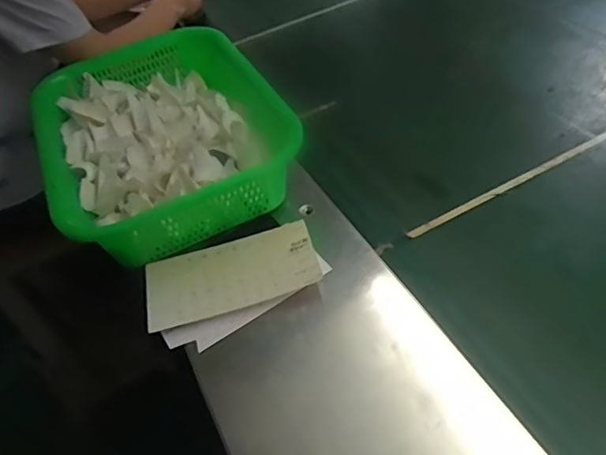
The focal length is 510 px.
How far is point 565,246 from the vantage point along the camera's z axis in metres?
0.60

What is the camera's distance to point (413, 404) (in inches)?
18.33

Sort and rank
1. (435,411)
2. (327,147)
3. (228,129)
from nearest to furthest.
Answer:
(435,411), (228,129), (327,147)

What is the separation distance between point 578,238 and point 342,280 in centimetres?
28.6

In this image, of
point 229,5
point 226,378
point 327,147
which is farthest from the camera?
point 229,5

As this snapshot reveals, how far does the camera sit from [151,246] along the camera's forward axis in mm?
590

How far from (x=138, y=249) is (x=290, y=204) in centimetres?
20.7

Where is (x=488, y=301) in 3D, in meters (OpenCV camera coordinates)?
(0.205, 0.082, 0.566)

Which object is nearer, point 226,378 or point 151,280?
point 226,378

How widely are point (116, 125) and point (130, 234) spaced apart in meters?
0.22

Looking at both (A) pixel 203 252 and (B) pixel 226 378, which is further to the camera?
(A) pixel 203 252

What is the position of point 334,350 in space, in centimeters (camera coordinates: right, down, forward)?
(3.2, 12.4, 51.6)

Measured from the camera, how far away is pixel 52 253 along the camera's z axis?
998 millimetres

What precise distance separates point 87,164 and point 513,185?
21.79 inches

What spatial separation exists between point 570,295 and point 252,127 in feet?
1.41

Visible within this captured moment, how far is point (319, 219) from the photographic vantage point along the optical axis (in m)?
0.66

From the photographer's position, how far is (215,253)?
611mm

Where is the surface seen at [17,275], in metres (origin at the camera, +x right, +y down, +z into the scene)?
(-0.562, 0.094, 1.008)

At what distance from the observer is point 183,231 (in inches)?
23.19

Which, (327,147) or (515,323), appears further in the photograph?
(327,147)

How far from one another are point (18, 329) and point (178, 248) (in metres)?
0.72

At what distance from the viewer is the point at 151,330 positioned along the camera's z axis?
20.96 inches

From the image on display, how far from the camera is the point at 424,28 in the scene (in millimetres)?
1228
